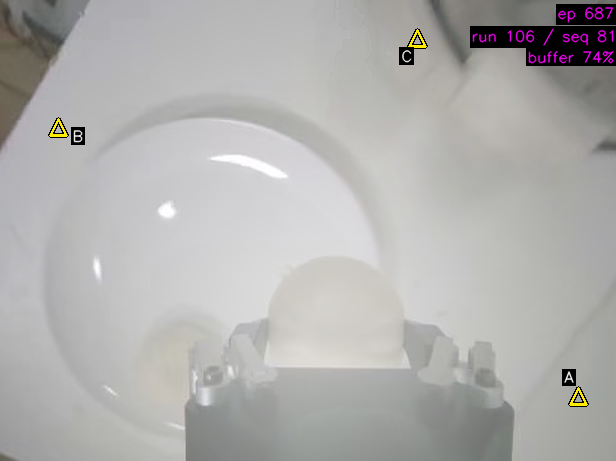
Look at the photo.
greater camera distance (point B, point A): point A
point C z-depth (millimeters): 316
